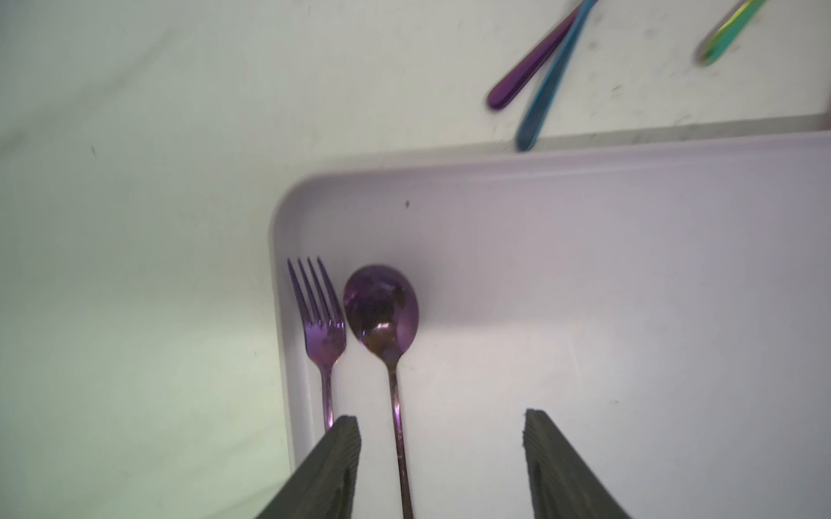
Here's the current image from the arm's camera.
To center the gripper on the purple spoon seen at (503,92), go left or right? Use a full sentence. Horizontally, the purple spoon seen at (503,92) is offset from the gripper to the right.
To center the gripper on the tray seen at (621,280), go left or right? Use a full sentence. Horizontally, the tray seen at (621,280) is offset from the gripper to the right.
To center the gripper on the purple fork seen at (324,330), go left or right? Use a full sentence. Horizontally, the purple fork seen at (324,330) is offset from the gripper to the left.
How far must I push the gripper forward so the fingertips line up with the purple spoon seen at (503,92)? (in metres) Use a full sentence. Depth-wise, along the approach, the purple spoon seen at (503,92) lies in front of the fingers by 0.111 metres.
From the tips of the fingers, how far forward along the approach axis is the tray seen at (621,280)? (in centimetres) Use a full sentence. The tray seen at (621,280) lies ahead of the gripper tips, along the gripper axis, by 7.3 centimetres.
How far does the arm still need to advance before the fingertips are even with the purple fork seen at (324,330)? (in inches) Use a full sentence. The axial distance from the jaws to the purple fork seen at (324,330) is 2.3 inches.
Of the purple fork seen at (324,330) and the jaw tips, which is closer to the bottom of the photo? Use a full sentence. The jaw tips are nearer the bottom of the photo than the purple fork seen at (324,330).
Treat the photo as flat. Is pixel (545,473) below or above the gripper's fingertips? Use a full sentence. Pixel (545,473) appears below the gripper's fingertips in the photo.
